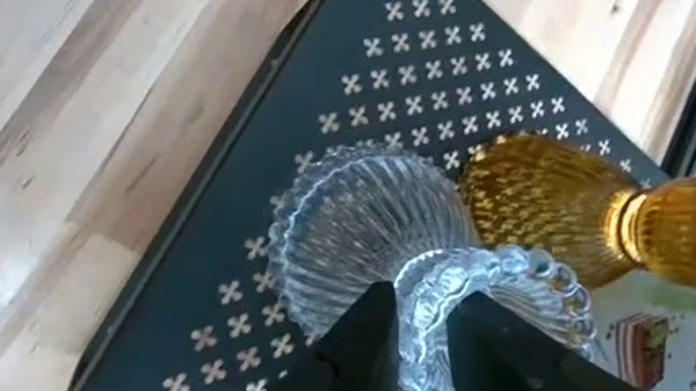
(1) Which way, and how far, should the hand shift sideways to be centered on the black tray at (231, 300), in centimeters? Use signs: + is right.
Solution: -5.7
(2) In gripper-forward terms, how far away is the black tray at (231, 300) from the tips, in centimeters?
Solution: 5.0
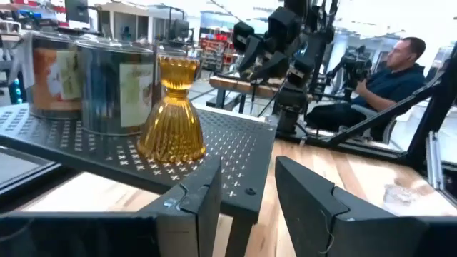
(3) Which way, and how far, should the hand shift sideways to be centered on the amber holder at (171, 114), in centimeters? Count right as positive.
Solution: -6.4
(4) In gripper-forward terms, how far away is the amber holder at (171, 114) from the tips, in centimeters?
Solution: 10.9
